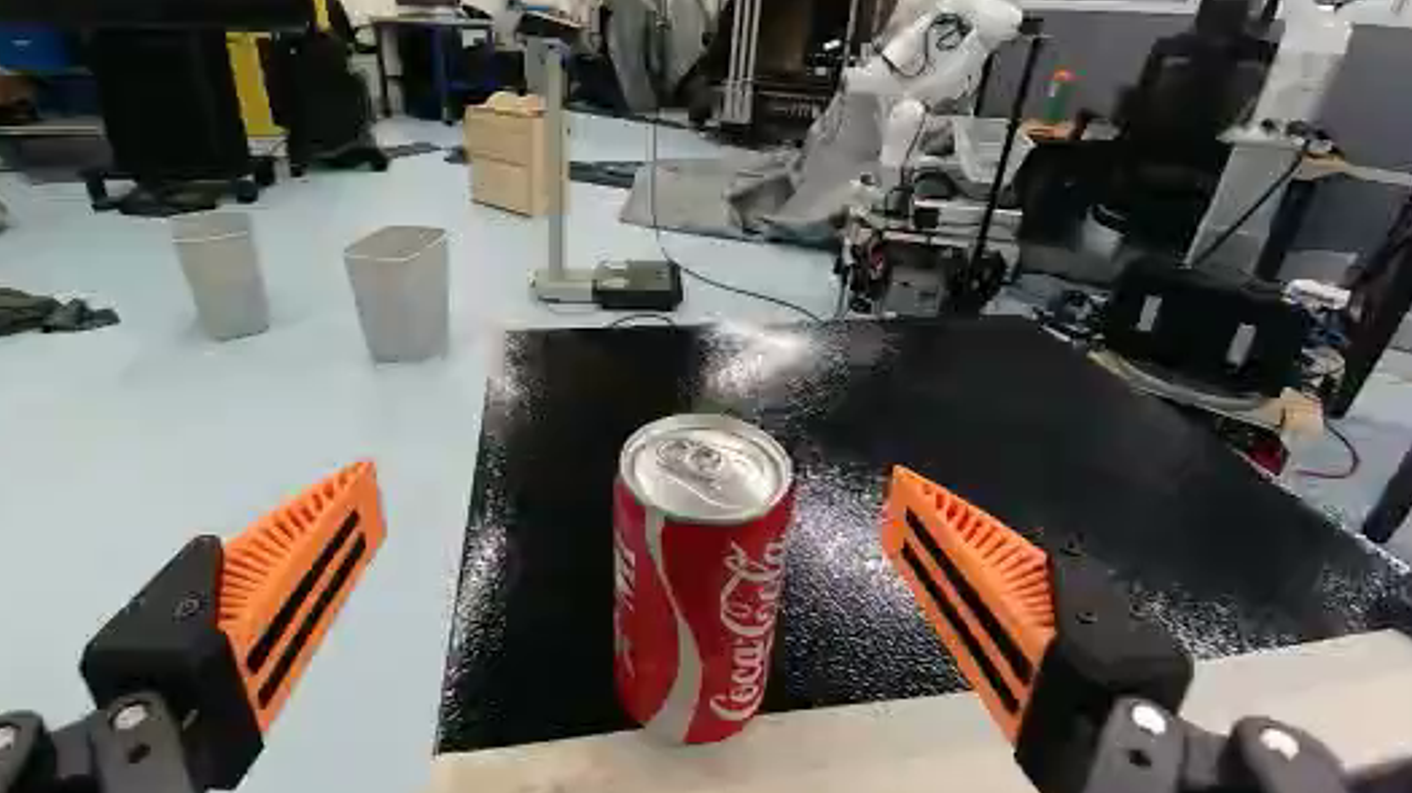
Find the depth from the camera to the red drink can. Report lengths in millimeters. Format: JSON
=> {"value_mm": 199}
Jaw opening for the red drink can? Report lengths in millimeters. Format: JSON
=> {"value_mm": 56}
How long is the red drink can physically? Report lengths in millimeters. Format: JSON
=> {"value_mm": 120}
